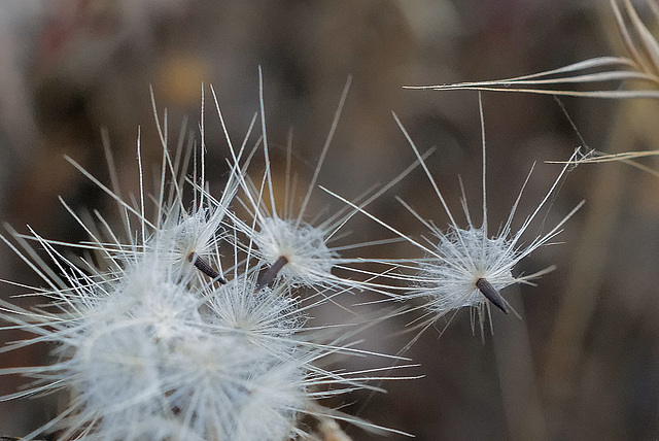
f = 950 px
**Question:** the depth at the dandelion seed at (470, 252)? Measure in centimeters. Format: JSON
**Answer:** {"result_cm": 7.0}

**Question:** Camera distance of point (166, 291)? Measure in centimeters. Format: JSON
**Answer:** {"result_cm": 6.4}

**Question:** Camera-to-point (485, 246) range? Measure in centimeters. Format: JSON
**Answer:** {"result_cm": 7.0}

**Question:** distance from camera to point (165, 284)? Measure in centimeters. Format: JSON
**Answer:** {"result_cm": 6.5}

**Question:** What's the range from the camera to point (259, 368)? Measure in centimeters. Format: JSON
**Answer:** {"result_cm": 6.6}

